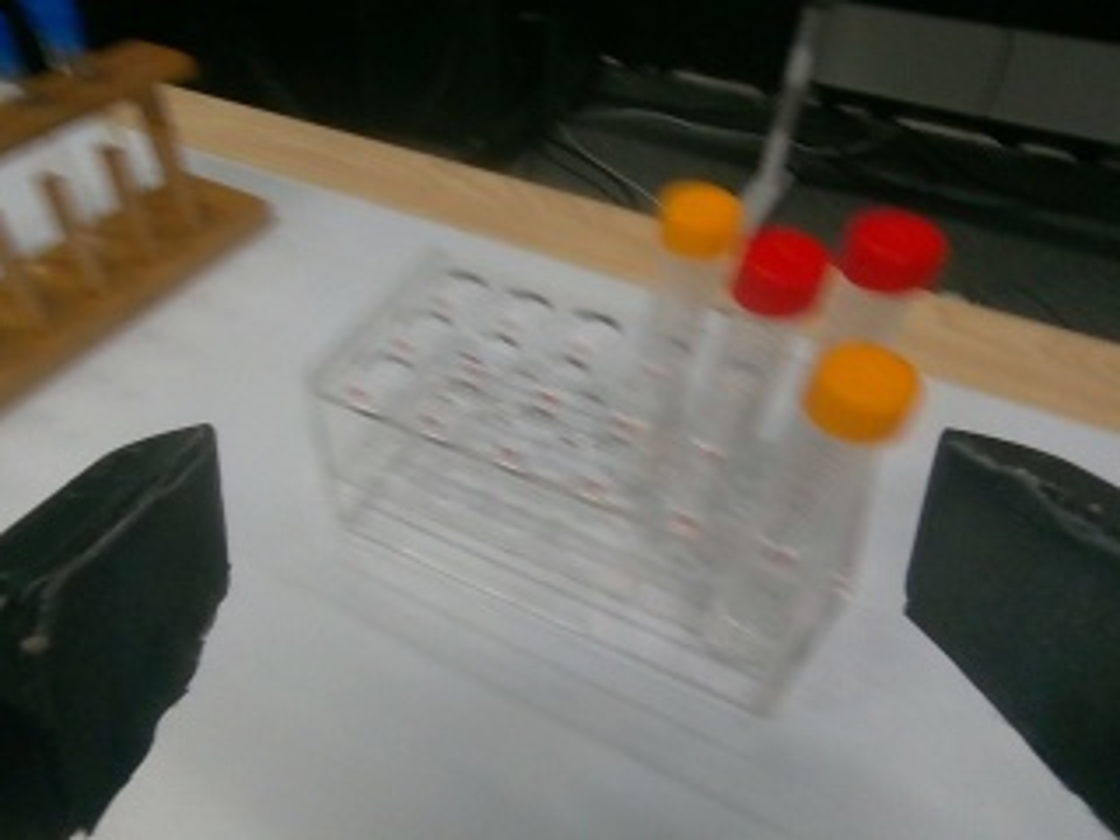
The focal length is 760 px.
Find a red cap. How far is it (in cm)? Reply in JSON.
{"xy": [894, 253], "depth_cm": 17.1}
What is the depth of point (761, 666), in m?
0.234
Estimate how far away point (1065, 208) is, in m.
1.599
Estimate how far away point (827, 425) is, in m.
0.154
